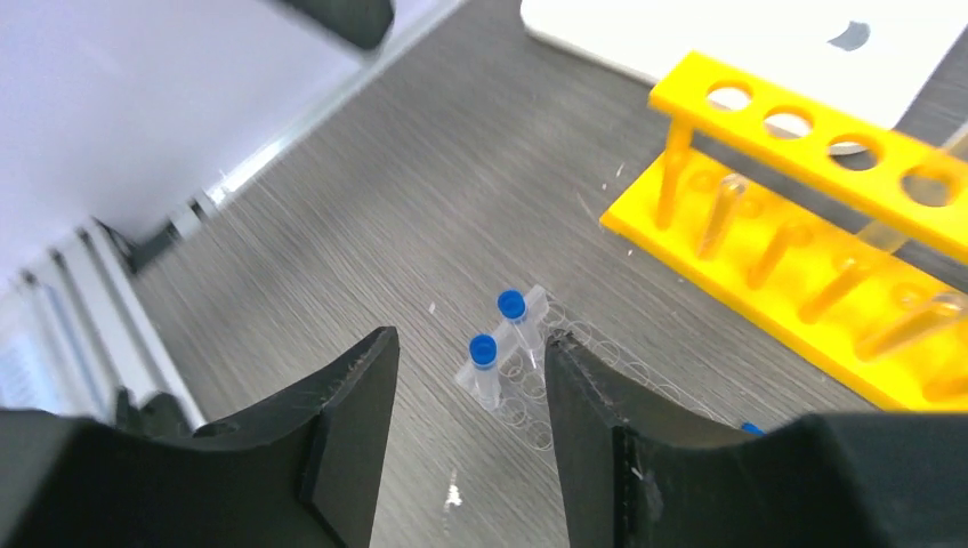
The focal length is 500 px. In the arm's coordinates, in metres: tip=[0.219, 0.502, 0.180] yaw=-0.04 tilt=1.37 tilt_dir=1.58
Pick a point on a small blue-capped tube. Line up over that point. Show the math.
Small blue-capped tube: pixel (482, 347)
Going straight down, the gripper lands at: (533, 439)
Offset right in the picture ≈ -0.013 m
Offset up in the picture ≈ 0.027 m
Picture right, in the arm's axes = (cos(yaw), sin(yaw)) = (cos(-0.04), sin(-0.04)) = (0.999, -0.040)
Picture up, in the arm's axes = (-sin(yaw), cos(yaw)) = (0.040, 0.999)
Move = offset right * picture right + offset up * picture up = -0.013 * (0.999, -0.040) + 0.027 * (0.040, 0.999) = (-0.012, 0.027) m
Goal = tip + move = (0.219, 0.502) + (-0.012, 0.027) = (0.207, 0.529) m
Distance to move = sqrt((-0.012)^2 + 0.027^2) = 0.030 m
Lined up to begin with (within 0.02 m)? 0.030 >= 0.02, so no
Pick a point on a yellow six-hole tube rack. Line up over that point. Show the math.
Yellow six-hole tube rack: pixel (892, 362)
Going straight down, the gripper lands at: (533, 439)
Offset right in the picture ≈ 0.189 m
Offset up in the picture ≈ 0.027 m
Picture right, in the arm's axes = (cos(yaw), sin(yaw)) = (cos(-0.04), sin(-0.04)) = (0.999, -0.040)
Picture up, in the arm's axes = (-sin(yaw), cos(yaw)) = (0.040, 0.999)
Move = offset right * picture right + offset up * picture up = 0.189 * (0.999, -0.040) + 0.027 * (0.040, 0.999) = (0.190, 0.019) m
Goal = tip + move = (0.219, 0.502) + (0.190, 0.019) = (0.409, 0.521) m
Distance to move = sqrt(0.190^2 + 0.019^2) = 0.191 m
Lined up to begin with (within 0.02 m)? 0.191 >= 0.02, so no
